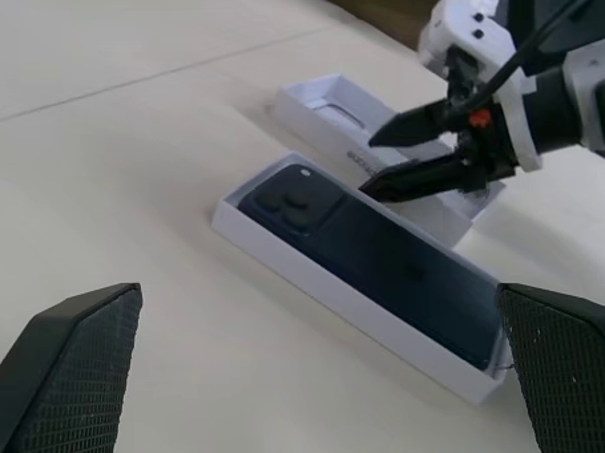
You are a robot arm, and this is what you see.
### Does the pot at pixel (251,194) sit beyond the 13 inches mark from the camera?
no pot in view

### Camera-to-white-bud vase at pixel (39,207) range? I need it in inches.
not found

